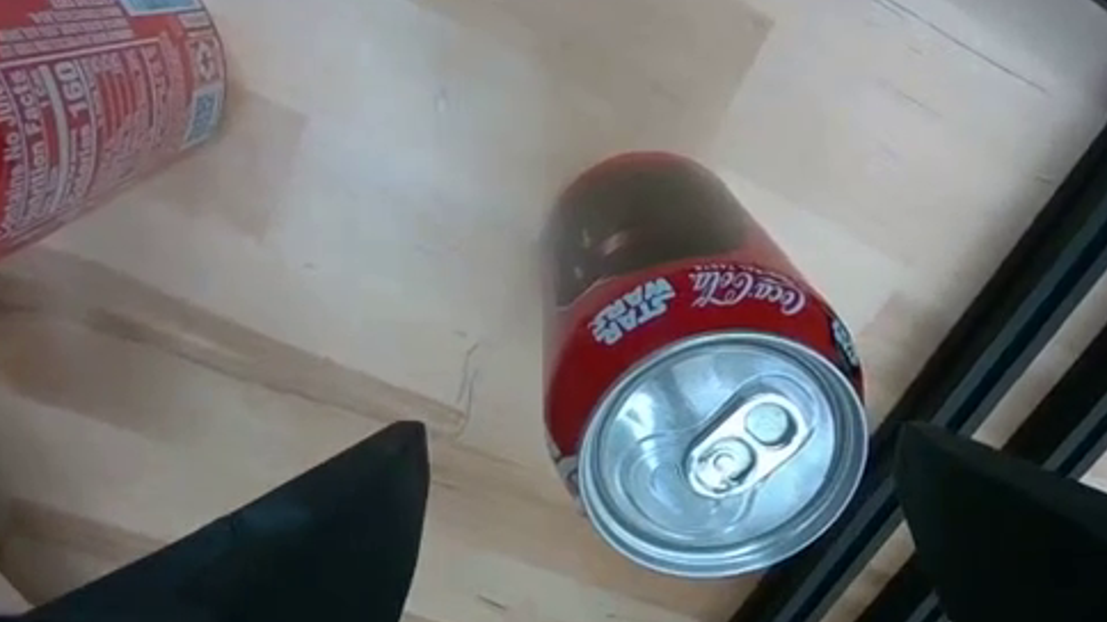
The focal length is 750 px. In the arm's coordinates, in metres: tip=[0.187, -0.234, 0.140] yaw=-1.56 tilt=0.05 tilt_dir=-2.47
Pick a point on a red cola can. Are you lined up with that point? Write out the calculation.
Red cola can: at (703, 383)
Going straight down, the gripper lands at: (667, 389)
Gap right in the picture: about 0.007 m
Gap up in the picture: about 0.001 m
Picture right, in the arm's axes = (cos(yaw), sin(yaw)) = (cos(-1.56), sin(-1.56)) = (0.011, -1.000)
Picture up, in the arm's axes = (-sin(yaw), cos(yaw)) = (1.000, 0.011)
Move = gap right * picture right + gap up * picture up = 0.007 * (0.011, -1.000) + 0.001 * (1.000, 0.011) = (0.001, -0.007) m
Target = tip + move = (0.187, -0.234) + (0.001, -0.007) = (0.188, -0.241) m
Length of the move = sqrt(0.001^2 + (-0.007)^2) = 0.007 m
Lined up (within 0.02 m)? 0.007 < 0.02, so yes
